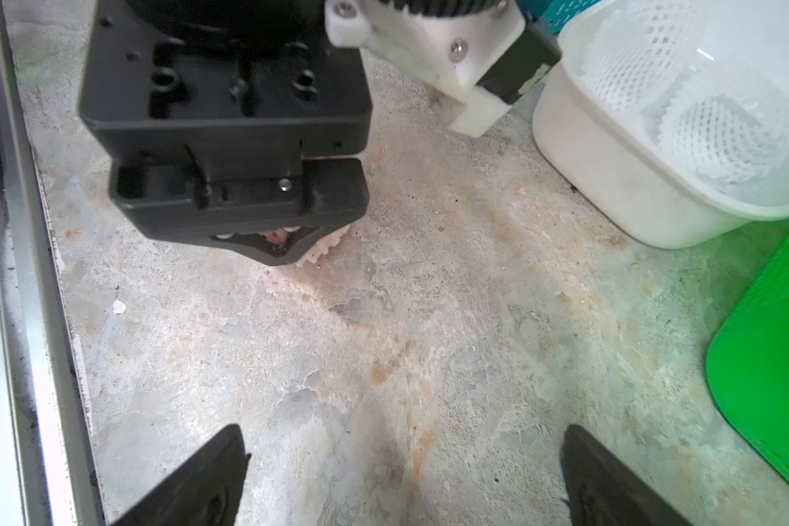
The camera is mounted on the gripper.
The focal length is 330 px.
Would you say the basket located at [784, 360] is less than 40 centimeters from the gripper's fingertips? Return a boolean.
True

